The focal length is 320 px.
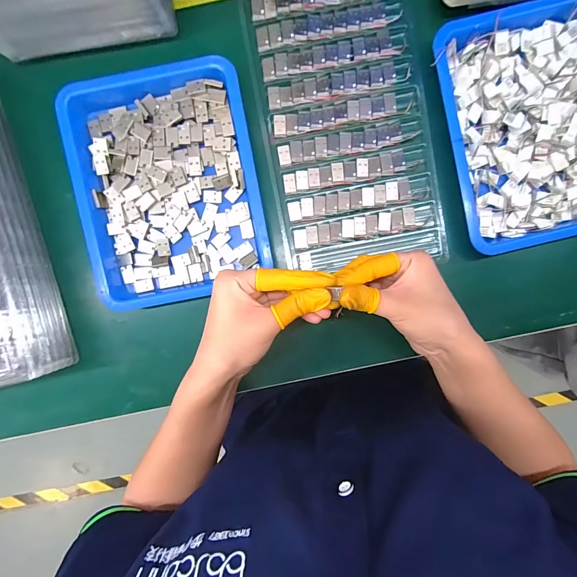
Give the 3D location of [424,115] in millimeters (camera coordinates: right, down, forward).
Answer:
(137, -171, 323)

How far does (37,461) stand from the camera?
207.1 centimetres

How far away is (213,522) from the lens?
0.208 meters

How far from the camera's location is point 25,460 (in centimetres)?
205.2

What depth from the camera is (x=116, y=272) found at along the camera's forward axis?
348 millimetres

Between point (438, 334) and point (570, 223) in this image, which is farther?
point (570, 223)

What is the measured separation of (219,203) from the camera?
33.9 centimetres

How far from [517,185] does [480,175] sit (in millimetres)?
39

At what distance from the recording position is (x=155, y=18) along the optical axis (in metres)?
0.322

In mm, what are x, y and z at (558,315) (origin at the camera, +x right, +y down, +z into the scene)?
(286, 29, 322)

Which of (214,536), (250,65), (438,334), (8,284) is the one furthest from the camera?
(250,65)

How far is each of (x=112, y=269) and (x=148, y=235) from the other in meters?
0.051

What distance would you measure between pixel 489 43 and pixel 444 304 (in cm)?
25.7

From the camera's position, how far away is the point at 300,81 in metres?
0.330

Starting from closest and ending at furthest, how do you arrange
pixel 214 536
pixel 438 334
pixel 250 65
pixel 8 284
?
pixel 214 536 → pixel 438 334 → pixel 8 284 → pixel 250 65

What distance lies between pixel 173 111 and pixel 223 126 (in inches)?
2.02

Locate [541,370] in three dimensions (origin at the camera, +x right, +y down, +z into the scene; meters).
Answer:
(0.506, 0.164, 0.603)

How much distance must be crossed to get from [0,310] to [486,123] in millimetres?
484

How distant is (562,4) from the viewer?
0.293 meters

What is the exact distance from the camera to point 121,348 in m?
0.361

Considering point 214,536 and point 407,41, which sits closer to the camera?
point 214,536

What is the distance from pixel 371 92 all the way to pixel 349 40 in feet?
0.173

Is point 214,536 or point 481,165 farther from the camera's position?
point 481,165
